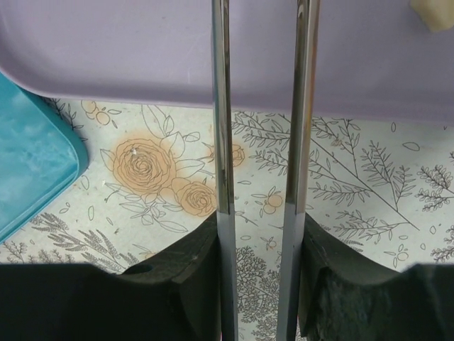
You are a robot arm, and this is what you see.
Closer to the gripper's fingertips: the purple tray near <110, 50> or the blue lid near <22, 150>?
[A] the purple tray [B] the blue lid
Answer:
A
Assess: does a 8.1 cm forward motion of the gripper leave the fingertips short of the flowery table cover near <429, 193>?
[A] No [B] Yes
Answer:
A
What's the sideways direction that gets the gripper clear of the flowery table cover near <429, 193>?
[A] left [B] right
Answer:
A
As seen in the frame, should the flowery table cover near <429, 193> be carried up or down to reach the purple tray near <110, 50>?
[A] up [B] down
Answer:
A
